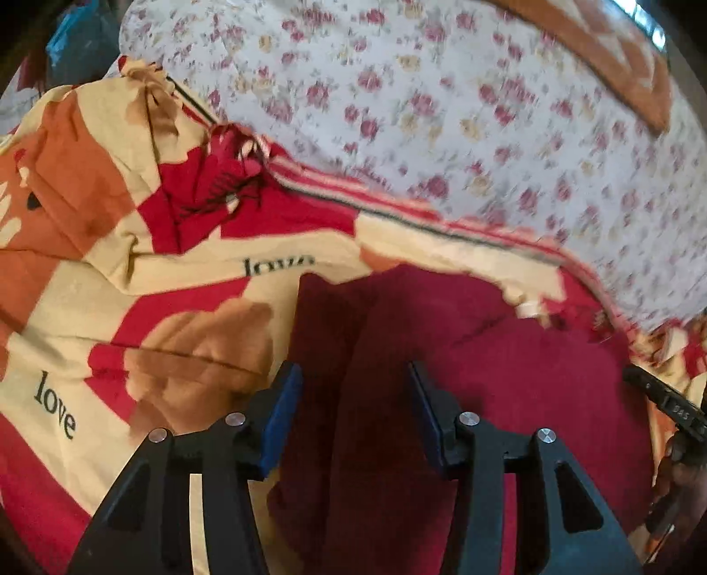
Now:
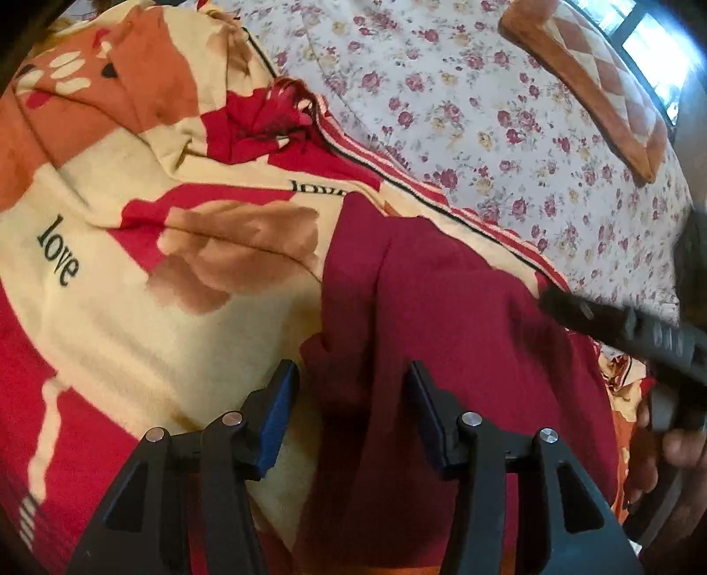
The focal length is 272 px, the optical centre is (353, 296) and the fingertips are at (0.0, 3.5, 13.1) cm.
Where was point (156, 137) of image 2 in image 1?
[98, 256]
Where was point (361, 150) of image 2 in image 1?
[327, 181]
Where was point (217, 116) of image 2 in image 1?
[155, 201]
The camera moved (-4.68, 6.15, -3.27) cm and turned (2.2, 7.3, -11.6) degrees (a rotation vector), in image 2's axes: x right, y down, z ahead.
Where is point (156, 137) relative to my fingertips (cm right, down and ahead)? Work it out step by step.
Same point in image 1: (98, 256)
Lens distortion: too large to triangulate
Depth by eye ~ 15.1 cm
Right of the camera ~ -16.3 cm
Down from the camera ~ -13.1 cm
From the fingertips = (right, down, depth) - fingertips = (-16.3, -13.1, 15.1) - (0.0, 3.5, 13.1) = (-16.3, -16.6, 2.0) cm
Between the fingers? no
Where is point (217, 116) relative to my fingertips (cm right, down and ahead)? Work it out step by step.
Same point in image 1: (155, 201)
Lens distortion: too large to triangulate
Depth by eye ~ 19.9 cm
Right of the camera ~ -13.4 cm
Down from the camera ~ -17.7 cm
From the fingertips = (right, down, depth) - fingertips = (-13.4, -17.7, 19.9) - (0.0, 3.5, 13.1) = (-13.4, -21.2, 6.8) cm
Between the fingers? no
